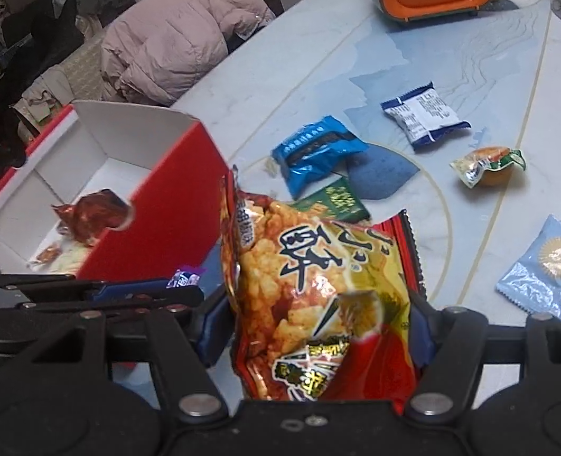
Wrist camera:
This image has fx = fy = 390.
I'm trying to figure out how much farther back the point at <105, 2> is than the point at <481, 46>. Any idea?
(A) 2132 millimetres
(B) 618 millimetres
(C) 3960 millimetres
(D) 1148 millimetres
D
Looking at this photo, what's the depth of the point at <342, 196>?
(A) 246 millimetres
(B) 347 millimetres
B
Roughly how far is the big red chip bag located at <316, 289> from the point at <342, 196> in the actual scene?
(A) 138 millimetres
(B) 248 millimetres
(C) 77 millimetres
B
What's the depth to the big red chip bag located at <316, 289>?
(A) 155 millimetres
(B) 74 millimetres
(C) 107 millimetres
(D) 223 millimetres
C
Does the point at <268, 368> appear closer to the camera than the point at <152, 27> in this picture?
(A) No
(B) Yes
B
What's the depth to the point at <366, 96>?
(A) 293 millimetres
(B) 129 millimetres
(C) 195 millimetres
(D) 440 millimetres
D
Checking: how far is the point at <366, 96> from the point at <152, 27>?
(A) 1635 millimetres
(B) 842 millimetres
B
